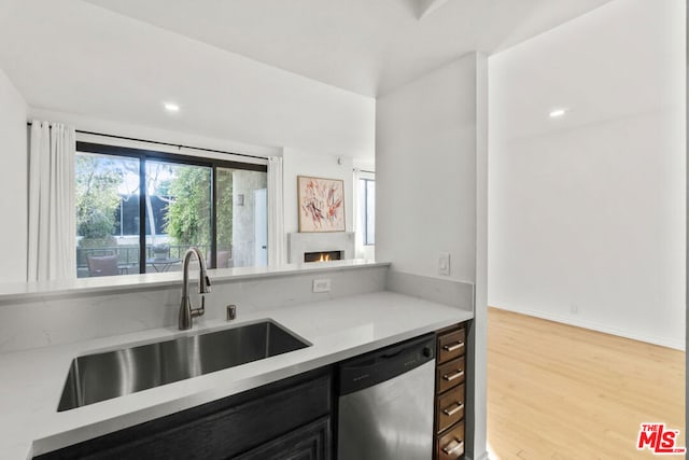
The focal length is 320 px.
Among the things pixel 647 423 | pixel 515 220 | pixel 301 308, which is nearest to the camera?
pixel 301 308

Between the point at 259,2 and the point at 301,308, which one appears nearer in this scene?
the point at 259,2

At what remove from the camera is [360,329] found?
1.35m

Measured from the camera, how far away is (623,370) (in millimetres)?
2729

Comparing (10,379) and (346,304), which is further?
(346,304)

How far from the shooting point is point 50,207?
137 inches

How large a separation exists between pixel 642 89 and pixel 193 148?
514 centimetres

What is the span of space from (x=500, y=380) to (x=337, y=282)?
1.71 metres

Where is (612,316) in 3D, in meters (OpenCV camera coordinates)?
(3.09, 0.99, 3.64)

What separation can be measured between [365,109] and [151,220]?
3.18 metres

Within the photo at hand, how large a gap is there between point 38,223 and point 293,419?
4.00 metres

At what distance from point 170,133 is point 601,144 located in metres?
5.43

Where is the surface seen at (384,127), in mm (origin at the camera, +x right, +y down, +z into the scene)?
(282, -713, 2199)

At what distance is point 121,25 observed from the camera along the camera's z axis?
1978 millimetres

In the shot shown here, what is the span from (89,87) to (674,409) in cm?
528

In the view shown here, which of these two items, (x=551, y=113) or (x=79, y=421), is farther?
(x=551, y=113)

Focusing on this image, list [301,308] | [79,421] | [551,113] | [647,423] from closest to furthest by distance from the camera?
[79,421], [301,308], [647,423], [551,113]

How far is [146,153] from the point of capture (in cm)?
420

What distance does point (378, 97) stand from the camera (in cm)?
224

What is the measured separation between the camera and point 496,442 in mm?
1864

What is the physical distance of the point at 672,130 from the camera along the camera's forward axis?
323cm

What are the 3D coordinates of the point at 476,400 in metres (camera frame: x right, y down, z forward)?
(0.69, 0.89, 1.66)

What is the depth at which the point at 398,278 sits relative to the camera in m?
2.08
